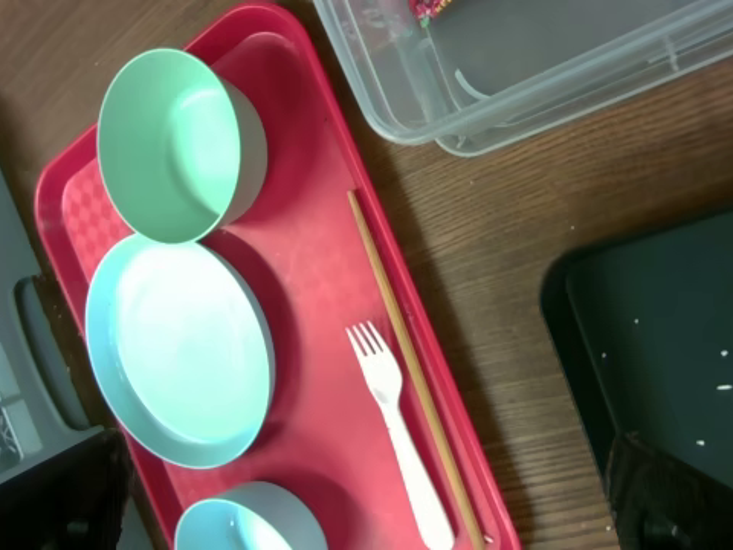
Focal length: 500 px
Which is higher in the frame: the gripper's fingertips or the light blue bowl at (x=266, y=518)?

the gripper's fingertips

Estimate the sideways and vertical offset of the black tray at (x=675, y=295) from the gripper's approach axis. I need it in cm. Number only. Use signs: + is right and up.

[+15.2, -4.0]

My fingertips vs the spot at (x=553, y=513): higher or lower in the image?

higher

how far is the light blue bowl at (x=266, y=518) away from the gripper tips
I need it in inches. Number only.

11.0

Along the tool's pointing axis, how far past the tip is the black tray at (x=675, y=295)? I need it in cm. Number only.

14.7

